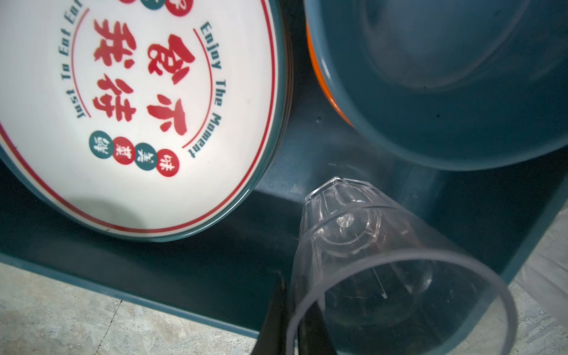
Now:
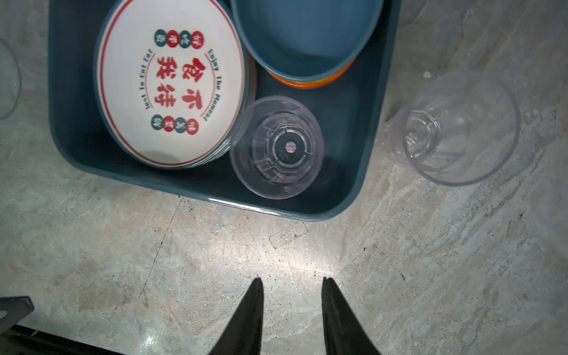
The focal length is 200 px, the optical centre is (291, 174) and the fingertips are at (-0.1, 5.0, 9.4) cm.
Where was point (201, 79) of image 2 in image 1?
[186, 80]
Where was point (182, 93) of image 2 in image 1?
[148, 99]
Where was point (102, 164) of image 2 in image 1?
out of view
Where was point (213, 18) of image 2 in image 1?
out of view
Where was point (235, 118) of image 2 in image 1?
[258, 161]
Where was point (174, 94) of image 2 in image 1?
[132, 100]
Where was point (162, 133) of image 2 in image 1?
[112, 166]
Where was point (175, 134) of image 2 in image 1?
[137, 172]
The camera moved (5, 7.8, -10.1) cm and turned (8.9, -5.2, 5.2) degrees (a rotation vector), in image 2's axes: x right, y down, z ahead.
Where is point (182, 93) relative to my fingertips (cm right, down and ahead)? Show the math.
Match in image 1: (148, 99)
Lens distortion: small
Corrected for the turn = (148, 99) rotated by (-8.9, 5.2, -5.2) degrees = (174, 147)
Shift in y = 147 - 93 = 54 px
Pixels from centre = 147 - 174 = -27 px
Depth = (focal length * move down - pixels from centre * move ahead) / shift = (200 * 7.8 - (-27) * (-10.1)) / 54 = (1560 - 272.7) / 54 = 1287.3 / 54 = 23.8 cm
Right of the camera ≈ -13.1 cm
Down from the camera ≈ -9.2 cm
Offset = (right, down, depth) - fingertips = (-13.1, -9.2, 23.8) - (-0.1, 5.0, 9.4) = (-13.0, -14.2, 14.4) cm
Between the fingers? no
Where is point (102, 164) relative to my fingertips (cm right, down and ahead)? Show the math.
Match in image 1: out of view, so can't triangulate
Depth by eye ≈ 23.3 cm
Right of the camera ≈ -22.3 cm
Down from the camera ≈ -1.1 cm
Offset = (right, down, depth) - fingertips = (-22.3, -1.1, 23.3) - (-0.1, 5.0, 9.4) = (-22.2, -6.1, 13.9) cm
Between the fingers? no
